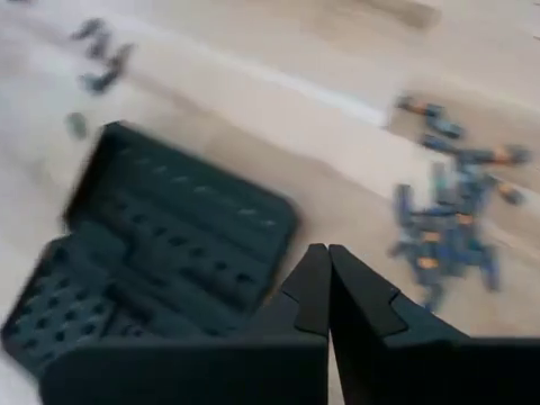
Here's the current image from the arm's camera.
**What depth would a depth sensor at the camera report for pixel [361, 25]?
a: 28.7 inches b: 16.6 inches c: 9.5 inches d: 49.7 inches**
c: 9.5 inches

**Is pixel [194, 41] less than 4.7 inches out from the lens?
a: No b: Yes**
a: No

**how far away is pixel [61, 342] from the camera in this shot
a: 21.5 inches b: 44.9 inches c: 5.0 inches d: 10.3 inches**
d: 10.3 inches

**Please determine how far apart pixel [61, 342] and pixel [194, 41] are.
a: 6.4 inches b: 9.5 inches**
b: 9.5 inches

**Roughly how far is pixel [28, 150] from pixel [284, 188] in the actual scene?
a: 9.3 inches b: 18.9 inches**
a: 9.3 inches

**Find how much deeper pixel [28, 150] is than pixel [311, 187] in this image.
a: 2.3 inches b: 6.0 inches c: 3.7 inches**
c: 3.7 inches

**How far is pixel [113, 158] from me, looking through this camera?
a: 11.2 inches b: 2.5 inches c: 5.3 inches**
a: 11.2 inches

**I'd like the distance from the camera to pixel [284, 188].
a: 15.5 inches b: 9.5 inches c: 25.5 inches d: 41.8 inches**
b: 9.5 inches

